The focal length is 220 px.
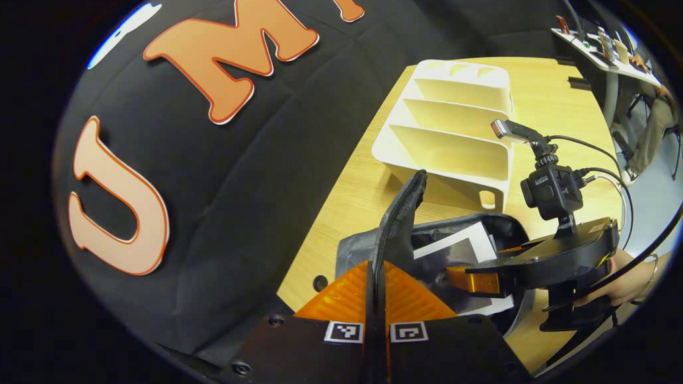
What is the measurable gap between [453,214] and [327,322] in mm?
437

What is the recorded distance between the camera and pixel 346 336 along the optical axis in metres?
0.06

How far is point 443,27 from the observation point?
628 millimetres

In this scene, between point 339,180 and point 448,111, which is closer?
point 448,111

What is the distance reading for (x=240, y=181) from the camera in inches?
16.92

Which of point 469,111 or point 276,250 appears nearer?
point 469,111

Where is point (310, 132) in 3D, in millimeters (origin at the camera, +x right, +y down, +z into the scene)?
(-88, -178, 544)

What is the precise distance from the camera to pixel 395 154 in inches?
16.66

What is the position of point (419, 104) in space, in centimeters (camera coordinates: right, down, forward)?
(17.7, -23.1, 42.7)

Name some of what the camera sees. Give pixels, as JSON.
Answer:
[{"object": "seated person", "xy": [654, 117]}]

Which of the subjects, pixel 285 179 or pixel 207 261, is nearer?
pixel 207 261

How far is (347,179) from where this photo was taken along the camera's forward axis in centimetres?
67.3

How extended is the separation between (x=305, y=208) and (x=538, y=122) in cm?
73.2

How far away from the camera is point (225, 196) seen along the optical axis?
0.41 m

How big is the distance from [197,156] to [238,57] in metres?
0.24

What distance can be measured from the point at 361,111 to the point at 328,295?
0.70 m

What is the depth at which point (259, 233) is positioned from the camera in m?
0.51

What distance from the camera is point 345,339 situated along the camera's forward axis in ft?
0.19
